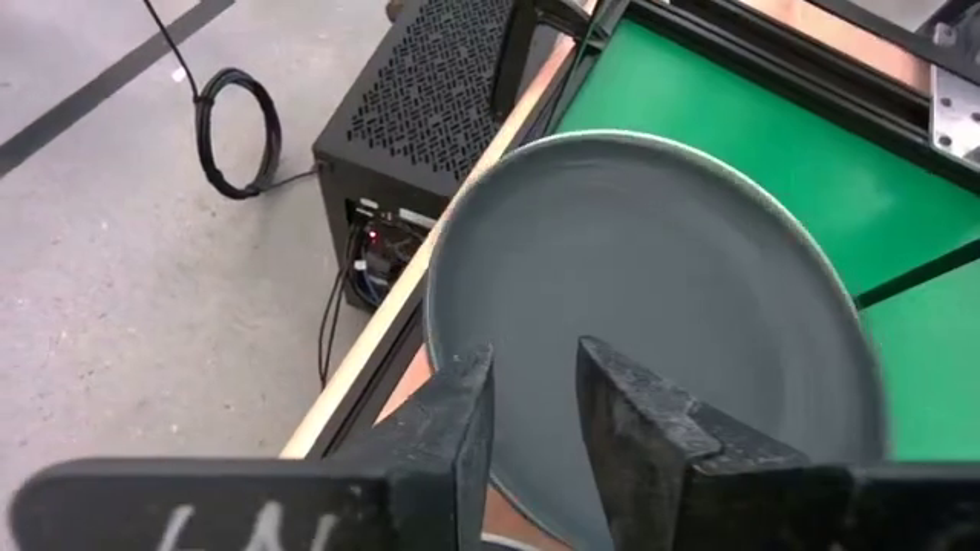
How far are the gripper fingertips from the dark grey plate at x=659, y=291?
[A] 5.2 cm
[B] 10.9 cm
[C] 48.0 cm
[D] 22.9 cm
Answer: B
